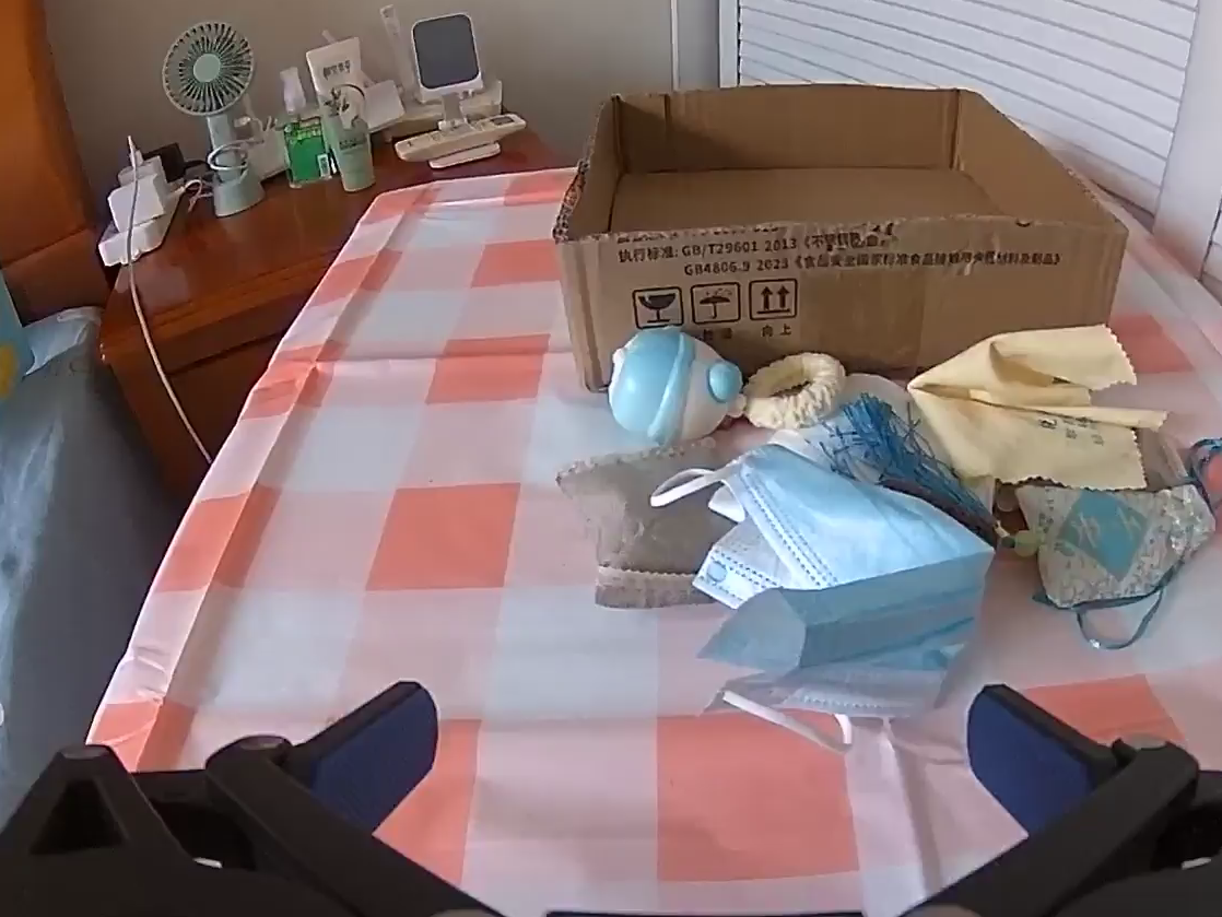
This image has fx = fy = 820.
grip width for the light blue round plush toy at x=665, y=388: 49 millimeters
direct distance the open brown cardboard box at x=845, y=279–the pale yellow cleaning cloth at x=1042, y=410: 99 millimeters
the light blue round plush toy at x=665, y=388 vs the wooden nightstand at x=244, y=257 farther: the wooden nightstand
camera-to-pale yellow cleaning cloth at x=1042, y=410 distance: 319 millimeters
